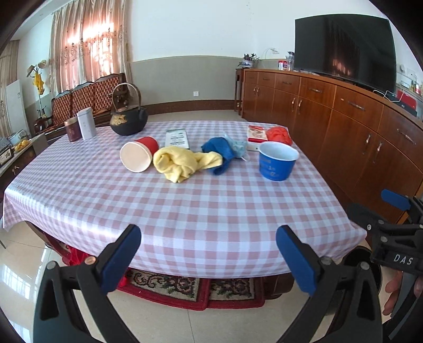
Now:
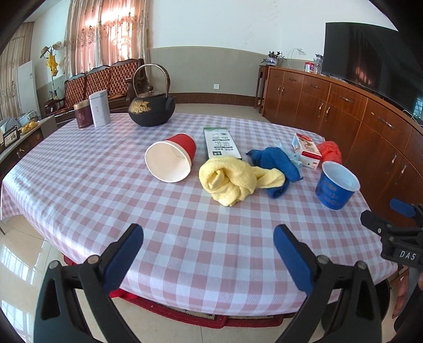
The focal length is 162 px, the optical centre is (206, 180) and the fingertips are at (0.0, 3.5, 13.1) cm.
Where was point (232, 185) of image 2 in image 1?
[175, 165]
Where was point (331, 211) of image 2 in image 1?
[273, 182]
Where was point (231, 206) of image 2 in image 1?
[179, 182]
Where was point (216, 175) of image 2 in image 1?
[161, 158]
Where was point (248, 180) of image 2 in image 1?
[185, 160]
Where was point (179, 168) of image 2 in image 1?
[144, 161]
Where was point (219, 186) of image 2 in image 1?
[166, 167]
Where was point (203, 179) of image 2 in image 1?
[155, 163]
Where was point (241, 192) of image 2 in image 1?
[183, 170]
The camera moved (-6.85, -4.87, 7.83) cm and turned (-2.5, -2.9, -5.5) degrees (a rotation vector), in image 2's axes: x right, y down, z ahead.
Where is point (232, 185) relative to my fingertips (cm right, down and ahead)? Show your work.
Match in image 1: (175, 165)
Lens distortion: small
With the camera's turn undone = (175, 165) rotated by (2.5, 2.9, 5.5) degrees = (185, 155)
Parallax in x = 185 - 232 = -47 px
Pixels from centre = 185 - 206 = -21 px
Depth = (focal length * move right - pixels from centre * move ahead) / parallax = (162 * (-6.85) - (-21) * 7.83) / (-47) = (-1109.7 - (-164.43)) / (-47) = -945.27 / (-47) = 20.1 cm
Right of the camera = (x - centre x) * depth / focal length = (232 - 206) * 20.1 / 162 = 3.2 cm
Down from the camera = (y - centre y) * depth / focal length = (185 - 180) * 20.1 / 162 = 0.6 cm
Offset = (right, down, depth) - fingertips = (3.2, 0.6, 20.1) - (0.0, 3.5, 13.1) = (3.2, -2.9, 7.0) cm
Between the fingers? no
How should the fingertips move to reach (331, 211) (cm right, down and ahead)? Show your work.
Match in image 1: (273, 182)
Lens distortion: too large to triangulate
Depth ≈ 21.0 cm
Right of the camera ≈ 21.1 cm
Down from the camera ≈ 5.3 cm
Offset = (right, down, depth) - fingertips = (21.1, 5.3, 21.0) - (0.0, 3.5, 13.1) = (21.1, 1.8, 7.9) cm
Between the fingers? no
